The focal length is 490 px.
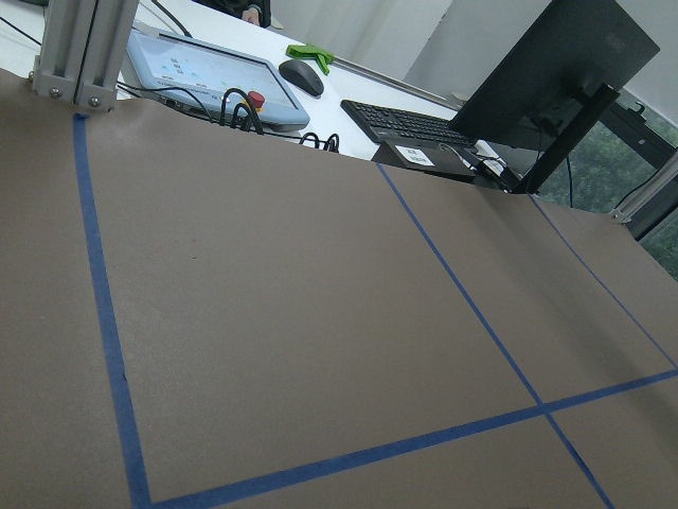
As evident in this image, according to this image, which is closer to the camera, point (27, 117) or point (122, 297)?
point (122, 297)

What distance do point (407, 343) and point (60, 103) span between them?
388 mm

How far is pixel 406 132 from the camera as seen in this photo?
1156mm

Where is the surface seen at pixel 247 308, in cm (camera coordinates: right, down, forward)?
(-7.3, 4.1, 39.3)

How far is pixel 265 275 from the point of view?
0.43m

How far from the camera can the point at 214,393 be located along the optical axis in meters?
0.32

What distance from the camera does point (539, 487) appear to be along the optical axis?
16.39 inches

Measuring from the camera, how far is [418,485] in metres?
0.35

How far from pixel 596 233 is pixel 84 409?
1032mm

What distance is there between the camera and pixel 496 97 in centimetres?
90.4

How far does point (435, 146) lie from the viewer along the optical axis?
120.8cm

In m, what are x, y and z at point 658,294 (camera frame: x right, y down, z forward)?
(0.623, 0.073, 0.957)

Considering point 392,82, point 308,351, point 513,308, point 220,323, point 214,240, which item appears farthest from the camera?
point 392,82

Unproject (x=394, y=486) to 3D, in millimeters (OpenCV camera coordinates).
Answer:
(39, 161, 344)

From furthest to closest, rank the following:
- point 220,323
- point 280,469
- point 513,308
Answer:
point 513,308 → point 220,323 → point 280,469

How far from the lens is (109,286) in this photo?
13.47 inches

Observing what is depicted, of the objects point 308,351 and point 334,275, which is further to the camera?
point 334,275

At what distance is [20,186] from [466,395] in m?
0.41

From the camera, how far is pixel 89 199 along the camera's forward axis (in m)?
0.39

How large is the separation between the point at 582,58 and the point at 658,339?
1.752ft

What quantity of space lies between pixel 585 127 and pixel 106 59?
90.5 centimetres

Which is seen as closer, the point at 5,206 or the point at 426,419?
the point at 5,206

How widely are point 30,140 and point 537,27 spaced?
76.4 centimetres
